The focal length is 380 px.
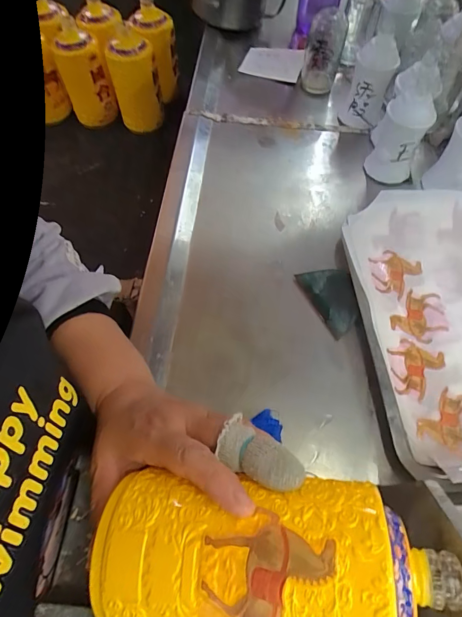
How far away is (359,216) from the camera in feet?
1.478

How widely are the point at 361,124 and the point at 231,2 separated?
33.6 cm

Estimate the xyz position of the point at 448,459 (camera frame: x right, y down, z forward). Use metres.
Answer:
(0.185, 0.129, 0.324)

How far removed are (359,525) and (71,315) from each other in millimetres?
271

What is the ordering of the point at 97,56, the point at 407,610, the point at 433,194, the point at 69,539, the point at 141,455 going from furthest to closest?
the point at 97,56
the point at 433,194
the point at 69,539
the point at 141,455
the point at 407,610

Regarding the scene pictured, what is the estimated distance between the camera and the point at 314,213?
1.544 feet

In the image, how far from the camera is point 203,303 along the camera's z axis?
1.365 feet

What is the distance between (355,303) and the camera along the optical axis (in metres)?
0.400

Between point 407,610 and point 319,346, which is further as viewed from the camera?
point 319,346

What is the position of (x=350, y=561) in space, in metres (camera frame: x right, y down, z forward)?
(0.056, 0.118, 0.178)

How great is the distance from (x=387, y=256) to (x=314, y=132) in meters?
0.232

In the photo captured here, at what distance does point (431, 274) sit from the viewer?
0.429 meters

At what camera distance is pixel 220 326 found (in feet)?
1.300

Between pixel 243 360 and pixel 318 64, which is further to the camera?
pixel 318 64

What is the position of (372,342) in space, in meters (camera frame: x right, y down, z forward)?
(0.141, 0.034, 0.379)

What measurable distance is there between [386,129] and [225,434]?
443mm

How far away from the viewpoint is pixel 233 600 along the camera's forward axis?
18.1 cm

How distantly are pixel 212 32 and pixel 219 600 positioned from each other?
0.816m

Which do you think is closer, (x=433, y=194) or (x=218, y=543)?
(x=218, y=543)

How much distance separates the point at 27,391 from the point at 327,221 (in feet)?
1.193

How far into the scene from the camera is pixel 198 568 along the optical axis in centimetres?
18.8

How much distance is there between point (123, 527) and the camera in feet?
0.677

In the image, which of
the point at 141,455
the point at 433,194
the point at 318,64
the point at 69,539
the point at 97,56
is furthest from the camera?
the point at 97,56
